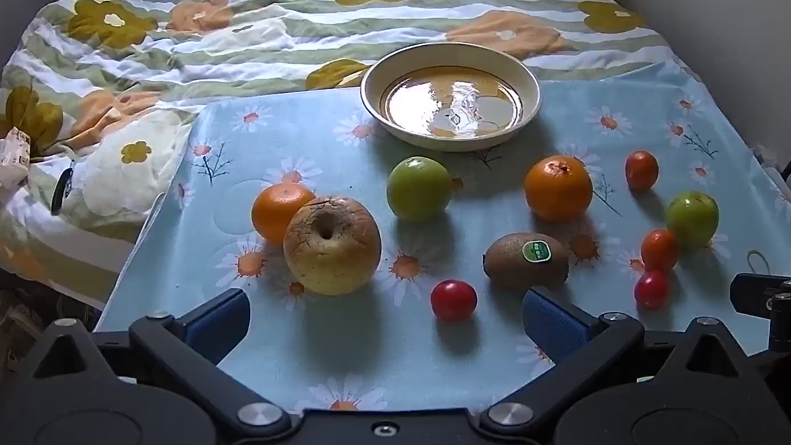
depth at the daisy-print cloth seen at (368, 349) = 29 cm
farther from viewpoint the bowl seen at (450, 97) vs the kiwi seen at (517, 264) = The bowl
